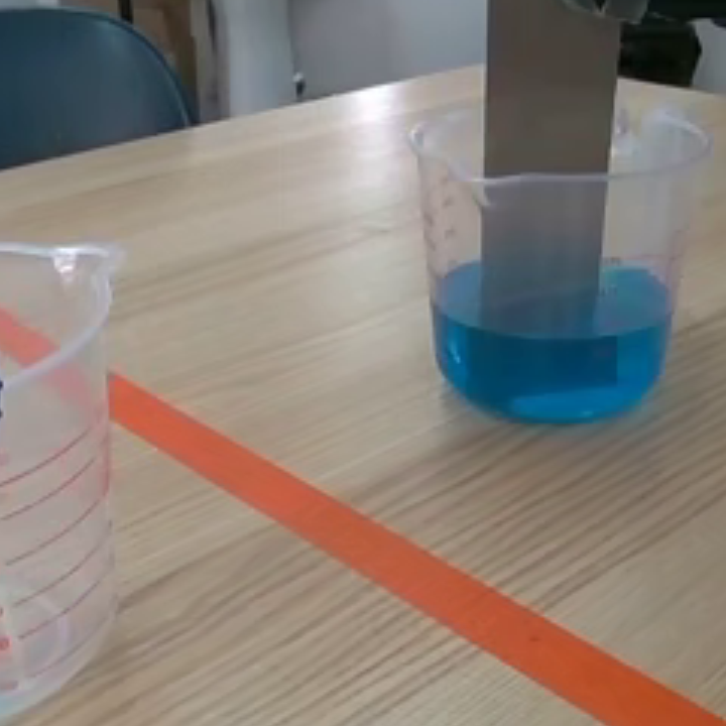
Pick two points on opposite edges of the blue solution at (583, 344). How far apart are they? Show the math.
Actual size ≈ 7.3 cm
Opposite edges: (436, 341), (666, 346)
Apparent size = √((666 − 436)² + (346 − 341)²) = 230 px
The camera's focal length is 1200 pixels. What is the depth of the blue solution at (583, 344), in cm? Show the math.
Distance from the camera = focal length × actual size ÷ apparent size = 1200 × 7.3 ÷ 230 = 38.1 cm
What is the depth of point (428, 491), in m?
0.350
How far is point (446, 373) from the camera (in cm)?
40.2
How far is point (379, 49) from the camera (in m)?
2.693
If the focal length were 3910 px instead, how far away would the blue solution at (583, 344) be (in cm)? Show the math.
Distance from the camera = focal length × actual size ÷ apparent size = 3910 × 7.3 ÷ 230 = 124.1 cm
